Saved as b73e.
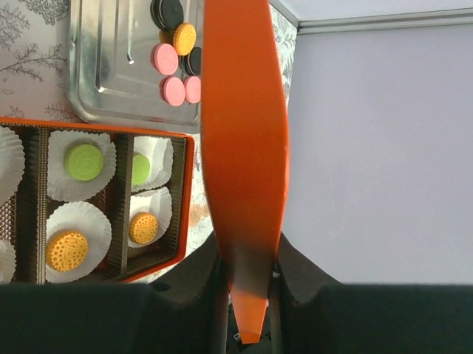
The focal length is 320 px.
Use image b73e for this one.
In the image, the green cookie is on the left.
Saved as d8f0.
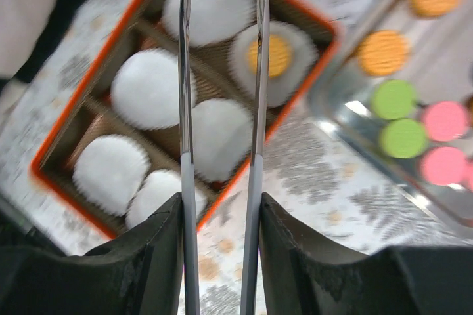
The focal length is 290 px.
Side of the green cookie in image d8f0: right.
